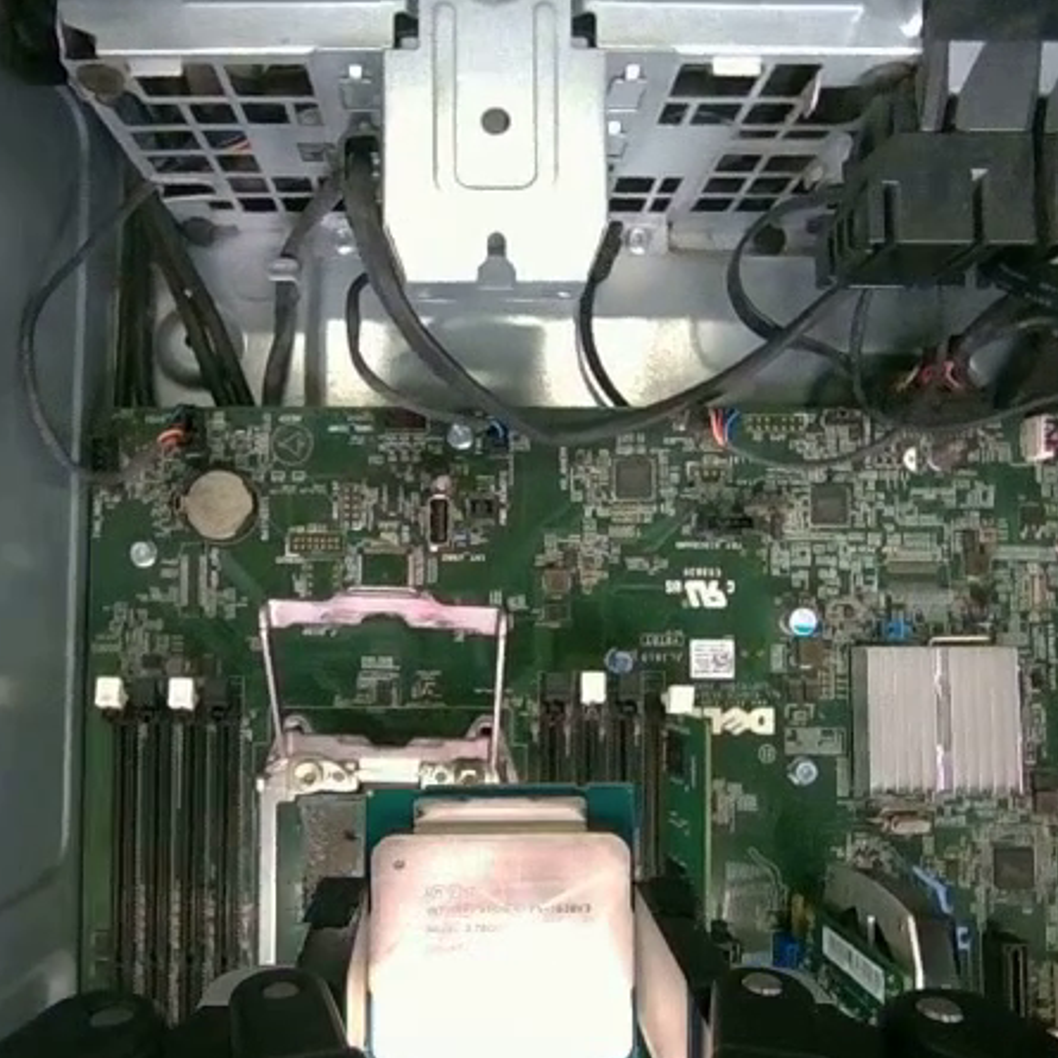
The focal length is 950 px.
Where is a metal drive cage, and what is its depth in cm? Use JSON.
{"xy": [493, 93], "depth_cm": 20.4}
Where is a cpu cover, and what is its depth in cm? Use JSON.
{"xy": [388, 666], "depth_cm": 27.8}
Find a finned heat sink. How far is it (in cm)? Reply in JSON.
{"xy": [937, 716], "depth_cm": 26.5}
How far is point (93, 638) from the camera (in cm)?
27.9
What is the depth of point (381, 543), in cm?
28.0
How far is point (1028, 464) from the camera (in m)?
0.280
